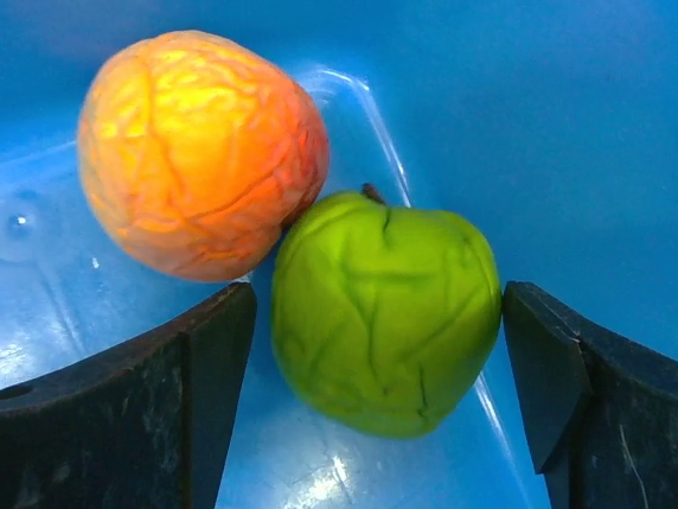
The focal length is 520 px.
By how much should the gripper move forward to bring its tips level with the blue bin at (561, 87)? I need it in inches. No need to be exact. 1
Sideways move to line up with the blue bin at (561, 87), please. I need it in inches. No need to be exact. right by 2
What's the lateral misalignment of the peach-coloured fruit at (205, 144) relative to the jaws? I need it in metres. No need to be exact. left by 0.04
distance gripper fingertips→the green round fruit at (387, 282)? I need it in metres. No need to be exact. 0.03
